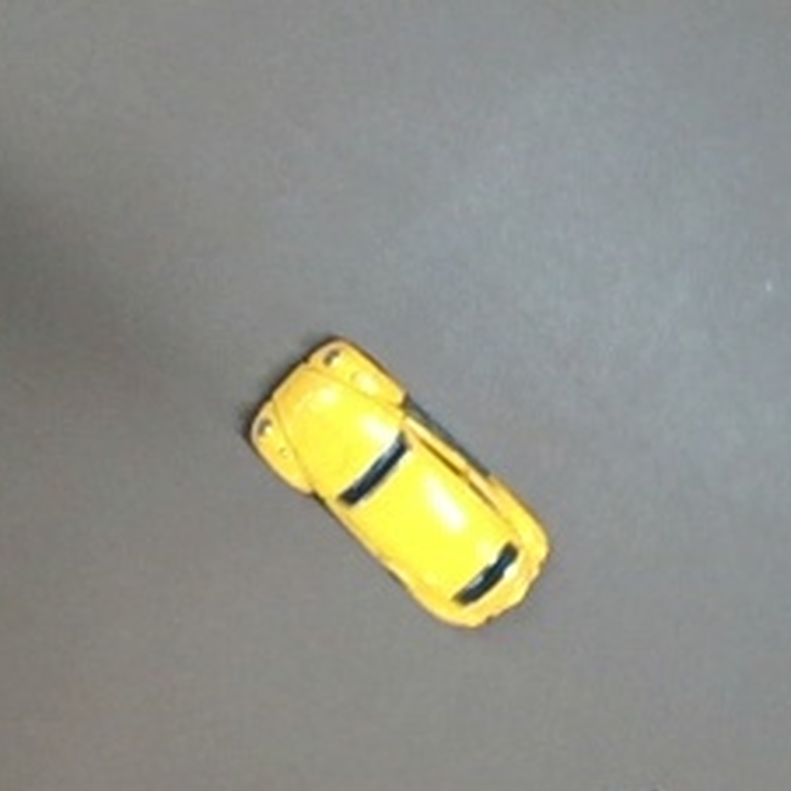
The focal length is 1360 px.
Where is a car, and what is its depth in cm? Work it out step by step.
Pixel: (393, 488)
Edge pixels: (284, 379), (520, 603)
Apparent size = √((520 - 284)² + (603 - 379)²) = 325 px
Real size ≈ 10.6 cm
Depth = focal length × real size / apparent size = 1360 × 10.6 / 325 = 44.4 cm
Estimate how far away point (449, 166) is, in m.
0.436
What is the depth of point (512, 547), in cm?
42.6
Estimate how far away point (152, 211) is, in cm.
43.6
